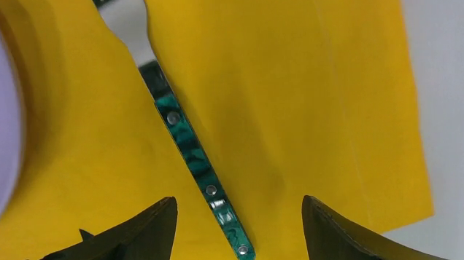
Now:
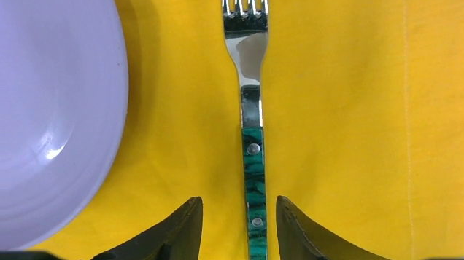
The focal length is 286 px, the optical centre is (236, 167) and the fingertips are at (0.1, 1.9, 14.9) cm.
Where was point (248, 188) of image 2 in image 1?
[186, 159]
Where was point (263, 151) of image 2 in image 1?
[184, 117]
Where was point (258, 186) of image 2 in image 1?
[196, 154]
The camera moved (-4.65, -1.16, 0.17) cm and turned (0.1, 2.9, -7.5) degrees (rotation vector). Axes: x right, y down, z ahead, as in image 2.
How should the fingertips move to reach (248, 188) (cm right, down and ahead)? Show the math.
Same point in image 1: (186, 159)
Lens distortion: small
Without the rotation = (186, 159) rotated by (-0.1, -2.9, 7.5) degrees = (172, 152)
Parallax in x = 172 - 248 = -76 px
Pixels from centre = 172 - 236 = -64 px
Depth = (focal length * move right - pixels from centre * move ahead) / parallax = (286 * (-4.65) - (-64) * 0.17) / (-76) = (-1329.9 - (-10.88)) / (-76) = -1319.02 / (-76) = 17.4 cm
Right of the camera = (x - centre x) * depth / focal length = (248 - 236) * 17.4 / 286 = 0.7 cm
Down from the camera = (y - centre y) * depth / focal length = (188 - 167) * 17.4 / 286 = 1.3 cm
Offset = (right, down, depth) - fingertips = (0.7, 1.3, 17.4) - (0.1, 1.9, 14.9) = (0.6, -0.6, 2.5) cm
Between the fingers? no
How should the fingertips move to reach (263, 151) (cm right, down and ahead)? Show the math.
Same point in image 1: (184, 117)
Lens distortion: small
Without the rotation = (184, 117) rotated by (-0.1, -2.9, 7.5) degrees = (176, 110)
Parallax in x = 176 - 263 = -87 px
Pixels from centre = 176 - 236 = -60 px
Depth = (focal length * move right - pixels from centre * move ahead) / parallax = (286 * (-4.65) - (-60) * 0.17) / (-87) = (-1329.9 - (-10.2)) / (-87) = -1319.7 / (-87) = 15.2 cm
Right of the camera = (x - centre x) * depth / focal length = (263 - 236) * 15.2 / 286 = 1.4 cm
Down from the camera = (y - centre y) * depth / focal length = (151 - 167) * 15.2 / 286 = -0.9 cm
Offset = (right, down, depth) - fingertips = (1.4, -0.9, 15.2) - (0.1, 1.9, 14.9) = (1.3, -2.8, 0.3) cm
Between the fingers? no
